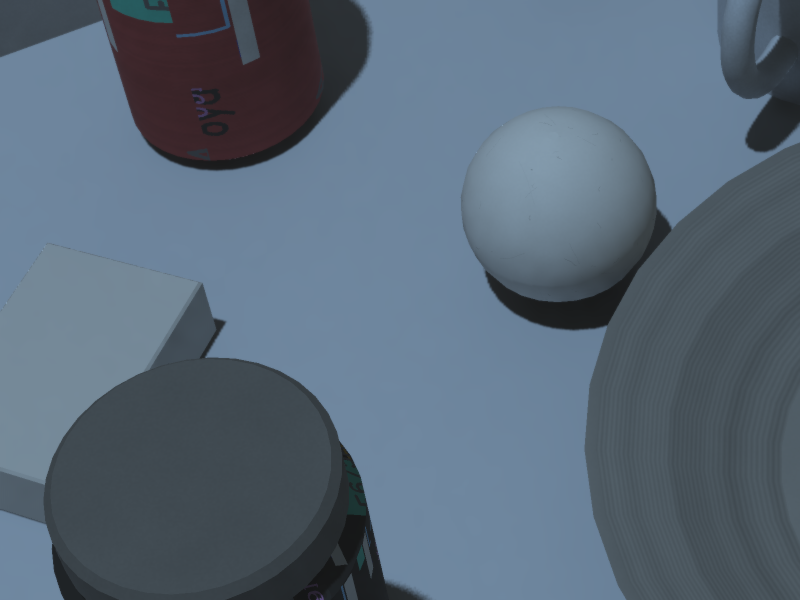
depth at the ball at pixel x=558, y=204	21.0 inches
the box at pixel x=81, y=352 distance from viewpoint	21.8 inches
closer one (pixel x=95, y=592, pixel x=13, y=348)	pixel x=95, y=592
